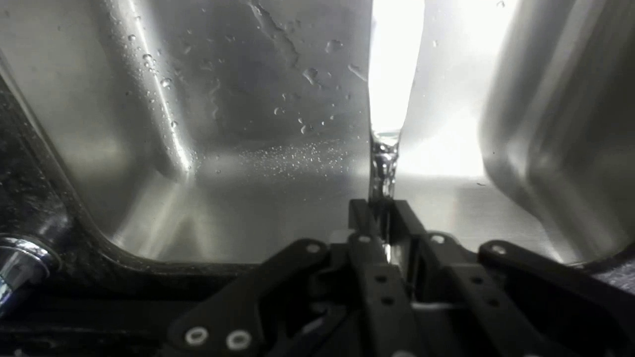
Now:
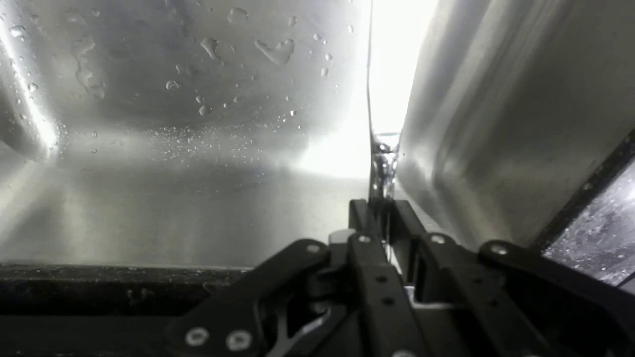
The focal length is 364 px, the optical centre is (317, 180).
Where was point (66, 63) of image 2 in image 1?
[199, 102]
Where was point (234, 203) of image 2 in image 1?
[336, 208]
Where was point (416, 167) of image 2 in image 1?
[509, 164]
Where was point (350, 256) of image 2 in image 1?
on the gripper
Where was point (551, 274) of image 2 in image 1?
on the gripper
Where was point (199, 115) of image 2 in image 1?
[301, 133]
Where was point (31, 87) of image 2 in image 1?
[173, 124]
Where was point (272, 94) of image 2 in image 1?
[364, 109]
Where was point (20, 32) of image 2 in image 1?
[167, 83]
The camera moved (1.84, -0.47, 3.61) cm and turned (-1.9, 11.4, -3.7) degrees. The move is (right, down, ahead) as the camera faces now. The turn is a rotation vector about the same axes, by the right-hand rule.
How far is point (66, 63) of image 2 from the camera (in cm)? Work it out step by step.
Match in image 1: (199, 102)
Lens distortion: small
Corrected for the turn = (199, 102) rotated by (1.9, -11.4, 3.7) degrees = (117, 71)
Shift in x = 117 - 66 = 51 px
Pixels from centre = 117 - 317 = -200 px
Depth = (focal length · move right - pixels from centre · move ahead) / shift = (364 · 1.84 - (-200) · 3.61) / 51 = (669.76 - (-722)) / 51 = 1391.76 / 51 = 27.3 cm
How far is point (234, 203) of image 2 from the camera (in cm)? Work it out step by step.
Match in image 1: (336, 208)
Lens distortion: small
Corrected for the turn = (336, 208) rotated by (1.9, -11.4, 3.7) degrees = (262, 195)
Shift in x = 262 - 234 = 28 px
Pixels from centre = 262 - 317 = -55 px
Depth = (focal length · move right - pixels from centre · move ahead) / shift = (364 · 1.84 - (-55) · 3.61) / 28 = (669.76 - (-198.55)) / 28 = 868.31 / 28 = 31.0 cm
